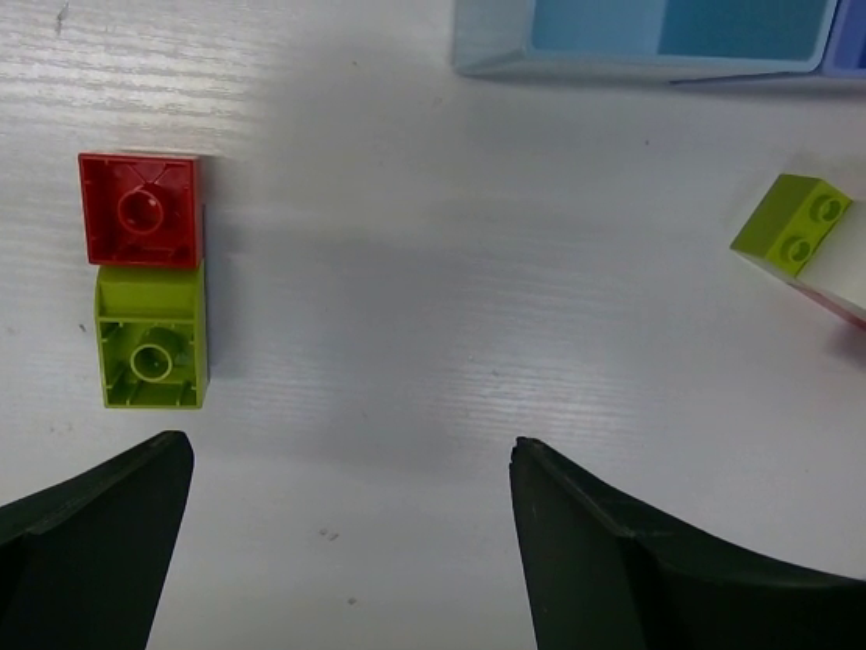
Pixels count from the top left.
Operator: Which side edge of the frame is the red brick at pixel column 142, row 206 closest to: right or left?
Robot: Left.
Operator: Which half of the frame is the worse place to drop a tool that must not touch the red brick at pixel column 142, row 206, left or right?
Robot: Left.
Operator: Would lifting the green brick at pixel column 151, row 335 straight up in the picture leave it on the right side of the image?
Robot: No.
